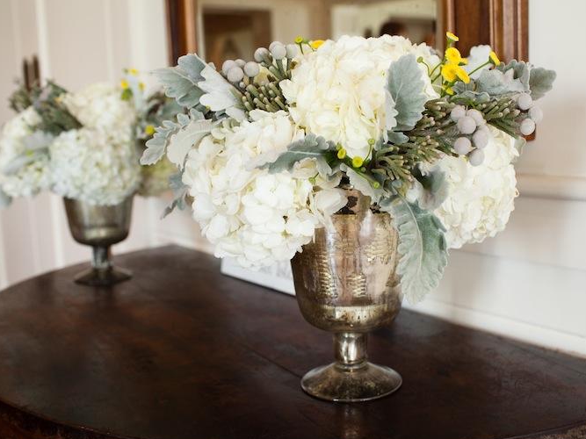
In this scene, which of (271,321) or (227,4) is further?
(227,4)

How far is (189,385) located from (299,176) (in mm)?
443

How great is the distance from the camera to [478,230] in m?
0.93

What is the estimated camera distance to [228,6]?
1.88m

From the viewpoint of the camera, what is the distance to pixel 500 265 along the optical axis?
128 centimetres

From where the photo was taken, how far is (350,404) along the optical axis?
39.3 inches

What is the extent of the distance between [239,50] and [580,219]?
1.07 meters

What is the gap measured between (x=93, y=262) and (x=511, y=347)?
1149mm

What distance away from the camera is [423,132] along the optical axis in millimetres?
828

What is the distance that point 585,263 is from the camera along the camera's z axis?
1132 mm

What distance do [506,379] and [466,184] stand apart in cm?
37

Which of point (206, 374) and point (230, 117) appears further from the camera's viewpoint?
point (206, 374)

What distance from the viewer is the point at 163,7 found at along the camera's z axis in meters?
2.16

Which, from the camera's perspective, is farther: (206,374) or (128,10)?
(128,10)

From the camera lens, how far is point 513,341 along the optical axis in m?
1.24

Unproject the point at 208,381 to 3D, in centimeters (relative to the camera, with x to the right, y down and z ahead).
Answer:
(-13, 26, 111)

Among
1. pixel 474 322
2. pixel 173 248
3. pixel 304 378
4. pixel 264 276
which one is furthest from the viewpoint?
pixel 173 248

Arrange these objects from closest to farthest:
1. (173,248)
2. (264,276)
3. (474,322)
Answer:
1. (474,322)
2. (264,276)
3. (173,248)

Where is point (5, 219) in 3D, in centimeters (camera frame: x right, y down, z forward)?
(-158, 0, 388)

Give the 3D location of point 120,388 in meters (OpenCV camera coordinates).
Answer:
(-0.27, 0.26, 1.10)

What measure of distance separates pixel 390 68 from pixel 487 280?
2.17 ft

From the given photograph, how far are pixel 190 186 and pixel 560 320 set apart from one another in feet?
2.21

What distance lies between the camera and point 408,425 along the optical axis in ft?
3.01
